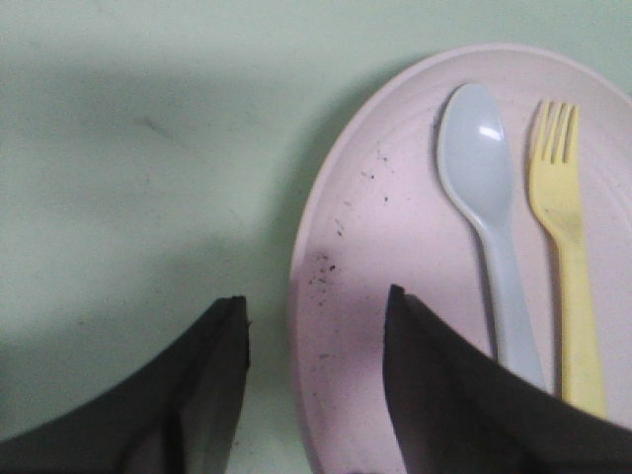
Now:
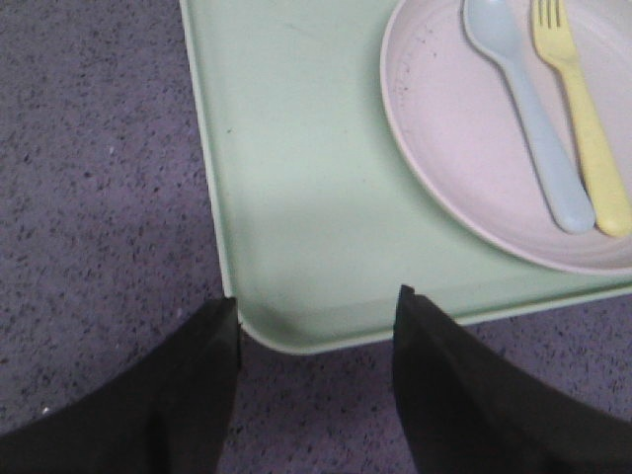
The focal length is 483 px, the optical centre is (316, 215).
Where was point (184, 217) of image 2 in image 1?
out of view
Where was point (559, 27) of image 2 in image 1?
[565, 163]
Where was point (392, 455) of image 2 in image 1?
out of view
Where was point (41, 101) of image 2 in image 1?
out of view
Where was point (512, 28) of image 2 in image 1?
[504, 165]
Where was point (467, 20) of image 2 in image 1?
[443, 148]
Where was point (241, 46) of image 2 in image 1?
[37, 159]
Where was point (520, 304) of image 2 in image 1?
out of view
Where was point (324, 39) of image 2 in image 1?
[206, 153]
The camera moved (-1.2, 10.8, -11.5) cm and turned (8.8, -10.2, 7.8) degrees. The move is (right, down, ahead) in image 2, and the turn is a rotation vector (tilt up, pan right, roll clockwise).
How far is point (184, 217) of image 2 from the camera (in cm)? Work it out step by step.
Match in image 1: out of view, so can't triangulate
Depth by eye ~ 22.9 cm
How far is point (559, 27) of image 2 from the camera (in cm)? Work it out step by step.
Match in image 1: (565, 163)
Lens distortion: small
With the camera's turn undone = (565, 163) rotated by (-8.8, 10.2, -7.8) degrees = (677, 193)
Parallax in y = 193 - 27 = 166 px
Pixels from centre = 193 - 215 = -22 px
Depth = (focal length * move down - pixels from centre * move ahead) / parallax = (483 * 10.8 - (-22) * (-11.5)) / 166 = (5216.4 - 253) / 166 = 4963.4 / 166 = 29.9 cm
